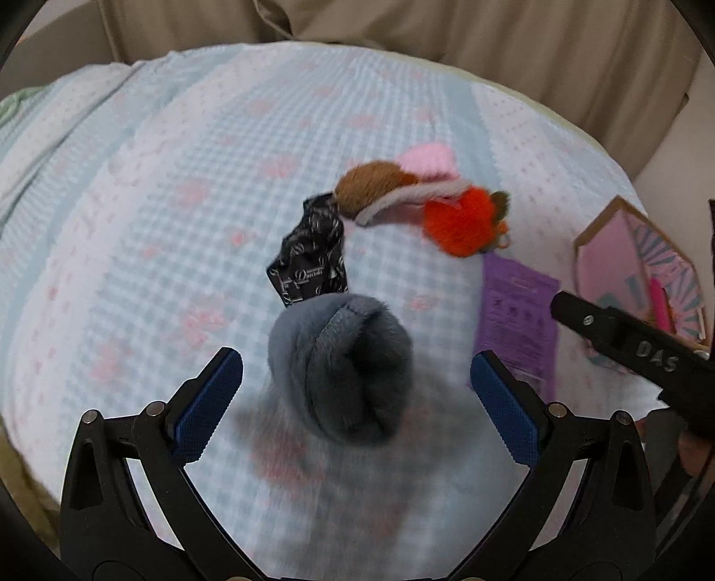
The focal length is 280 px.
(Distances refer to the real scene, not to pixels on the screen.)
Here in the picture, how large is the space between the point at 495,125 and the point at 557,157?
17.7cm

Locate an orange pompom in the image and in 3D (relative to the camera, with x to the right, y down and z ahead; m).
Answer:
[463, 221], at (0.116, -0.063, 0.274)

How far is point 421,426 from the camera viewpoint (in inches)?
8.48

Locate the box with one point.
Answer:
[635,259]

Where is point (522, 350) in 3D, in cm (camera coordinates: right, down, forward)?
(18.1, 7.5, 25.2)

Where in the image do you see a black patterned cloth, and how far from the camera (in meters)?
(311, 257), 0.244 meters

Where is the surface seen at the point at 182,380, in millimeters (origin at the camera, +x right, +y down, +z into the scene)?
(-157, 91, 204)

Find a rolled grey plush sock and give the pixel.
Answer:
(346, 371)

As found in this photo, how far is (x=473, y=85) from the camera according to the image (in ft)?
1.897

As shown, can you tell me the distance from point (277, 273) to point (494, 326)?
227 millimetres

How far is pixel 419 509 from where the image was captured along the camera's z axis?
179 millimetres

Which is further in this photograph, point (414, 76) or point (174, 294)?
point (414, 76)

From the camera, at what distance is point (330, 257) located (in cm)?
25.5

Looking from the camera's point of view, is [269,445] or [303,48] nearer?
[269,445]

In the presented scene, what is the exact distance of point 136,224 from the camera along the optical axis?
28.0 cm

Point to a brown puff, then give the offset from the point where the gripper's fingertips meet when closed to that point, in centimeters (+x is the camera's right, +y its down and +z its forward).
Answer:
[369,186], offset (1.5, -13.0, 13.5)

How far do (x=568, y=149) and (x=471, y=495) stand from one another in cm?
79.4

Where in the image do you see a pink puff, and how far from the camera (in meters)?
(429,161), 0.286 meters

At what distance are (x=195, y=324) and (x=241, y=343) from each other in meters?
0.054

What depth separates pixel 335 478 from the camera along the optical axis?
189 millimetres

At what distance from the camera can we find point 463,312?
0.909 ft

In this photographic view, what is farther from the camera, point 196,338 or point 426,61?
point 426,61

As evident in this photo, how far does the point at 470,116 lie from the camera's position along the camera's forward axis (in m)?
0.498
